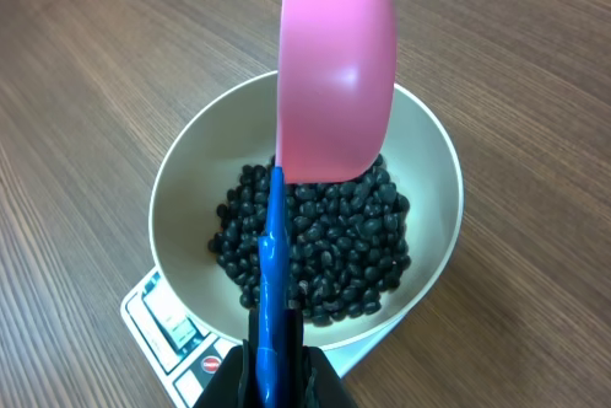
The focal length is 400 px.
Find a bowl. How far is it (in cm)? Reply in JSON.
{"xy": [223, 141], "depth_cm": 26.7}
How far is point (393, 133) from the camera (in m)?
0.243
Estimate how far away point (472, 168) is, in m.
0.298
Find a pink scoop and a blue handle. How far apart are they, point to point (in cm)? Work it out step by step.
Pink scoop: pixel (338, 32), depth ≈ 10.4 cm
Blue handle: pixel (272, 245), depth ≈ 9.4 cm
Gap in the image plane ≈ 5.8 cm
Depth gap = 10.4 - 9.4 = 1.0 cm
Straight-line distance = sqrt(gap in the image plane^2 + depth gap^2) = sqrt(5.8^2 + 1.0^2) = 5.9 cm
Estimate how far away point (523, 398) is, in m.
0.236
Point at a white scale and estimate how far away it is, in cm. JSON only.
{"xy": [185, 350], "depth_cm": 27.9}
